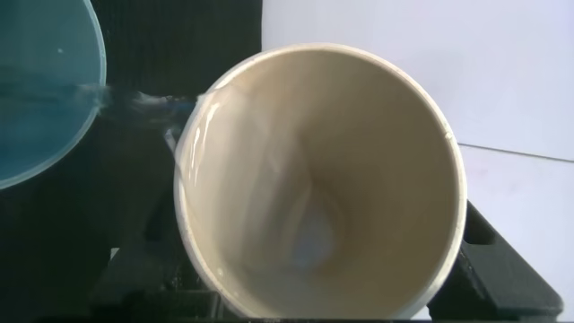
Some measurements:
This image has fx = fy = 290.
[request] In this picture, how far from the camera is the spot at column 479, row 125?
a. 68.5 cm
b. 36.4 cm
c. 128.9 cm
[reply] b. 36.4 cm
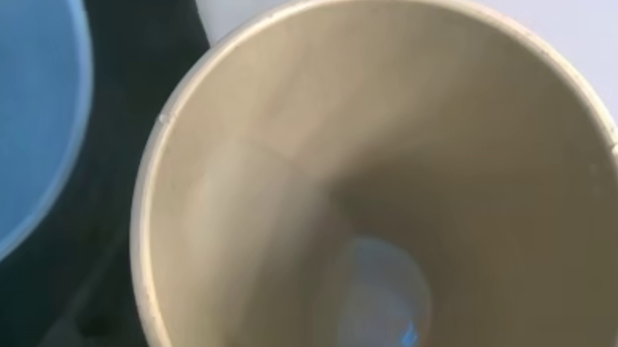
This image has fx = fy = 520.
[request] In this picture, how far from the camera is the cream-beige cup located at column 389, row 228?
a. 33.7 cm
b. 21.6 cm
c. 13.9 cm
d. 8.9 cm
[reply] c. 13.9 cm
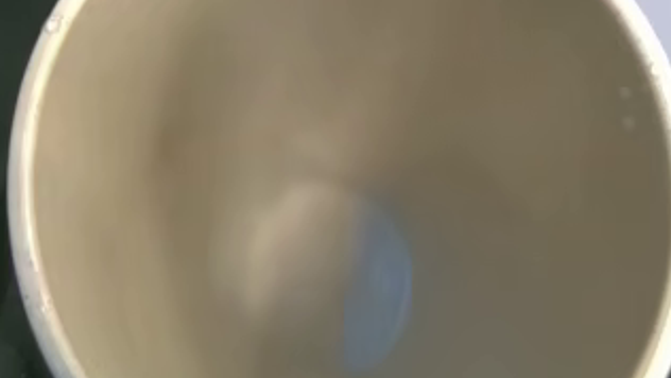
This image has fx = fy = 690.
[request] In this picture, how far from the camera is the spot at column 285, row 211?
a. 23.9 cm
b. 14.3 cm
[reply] b. 14.3 cm
